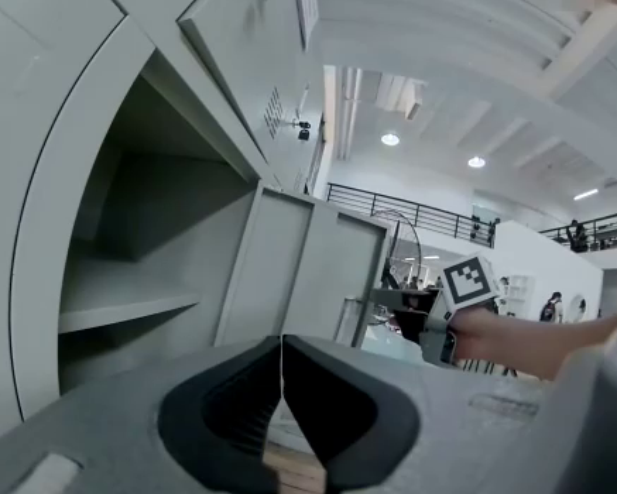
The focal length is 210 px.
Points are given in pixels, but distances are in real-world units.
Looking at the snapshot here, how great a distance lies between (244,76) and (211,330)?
381 millimetres

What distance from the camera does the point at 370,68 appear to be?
117.1cm

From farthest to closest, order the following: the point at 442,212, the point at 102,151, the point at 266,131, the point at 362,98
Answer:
the point at 442,212 → the point at 362,98 → the point at 102,151 → the point at 266,131

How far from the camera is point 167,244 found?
35.2 cm

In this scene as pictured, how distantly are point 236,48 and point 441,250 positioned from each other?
731.8 cm

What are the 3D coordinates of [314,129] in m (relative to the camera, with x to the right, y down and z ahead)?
(0.024, -0.383, 0.634)

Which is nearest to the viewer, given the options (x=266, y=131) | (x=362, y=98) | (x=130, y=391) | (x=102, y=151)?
(x=130, y=391)

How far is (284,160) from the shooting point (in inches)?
16.49

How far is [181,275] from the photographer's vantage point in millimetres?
347

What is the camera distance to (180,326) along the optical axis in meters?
0.340

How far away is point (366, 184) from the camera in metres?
6.240

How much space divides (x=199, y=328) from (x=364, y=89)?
5242 mm

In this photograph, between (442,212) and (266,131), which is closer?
(266,131)

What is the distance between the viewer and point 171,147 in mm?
314

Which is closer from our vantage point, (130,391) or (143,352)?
(130,391)

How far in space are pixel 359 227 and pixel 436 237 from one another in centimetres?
696.4

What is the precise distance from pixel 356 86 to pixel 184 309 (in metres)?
5.070

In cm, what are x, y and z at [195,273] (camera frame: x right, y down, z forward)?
(-19.8, 4.9, 34.5)

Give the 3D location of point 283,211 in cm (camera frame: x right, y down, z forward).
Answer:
(-4.2, -6.0, 34.7)

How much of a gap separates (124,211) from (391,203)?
667.0 cm

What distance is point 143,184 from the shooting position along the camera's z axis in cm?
36.4

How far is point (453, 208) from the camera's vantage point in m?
5.974
